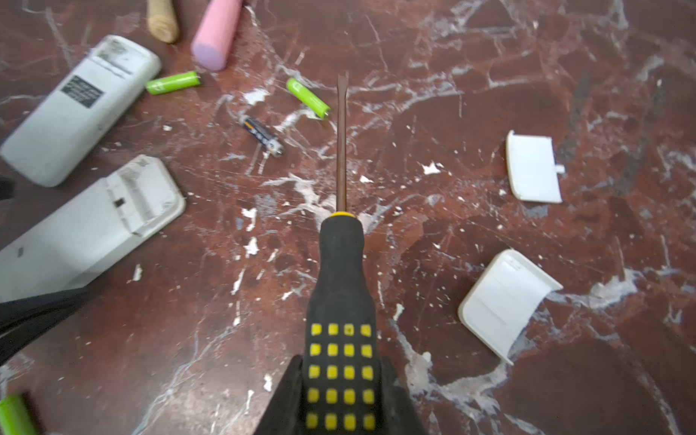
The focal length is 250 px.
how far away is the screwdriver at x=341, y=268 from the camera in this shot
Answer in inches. Around 3.4 inches
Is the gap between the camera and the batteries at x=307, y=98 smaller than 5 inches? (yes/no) No
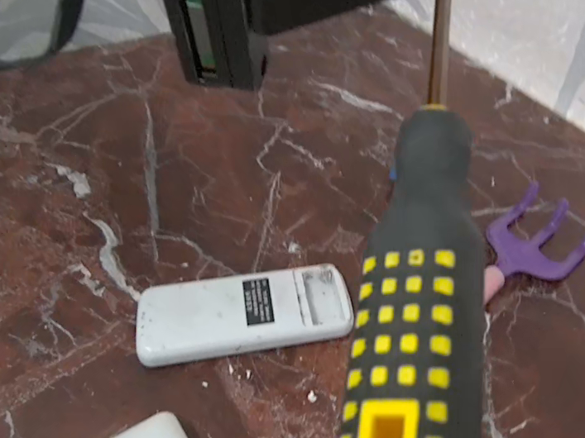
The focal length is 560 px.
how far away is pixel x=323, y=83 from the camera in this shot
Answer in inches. Around 24.6 inches
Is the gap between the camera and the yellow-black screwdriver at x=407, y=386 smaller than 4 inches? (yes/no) Yes
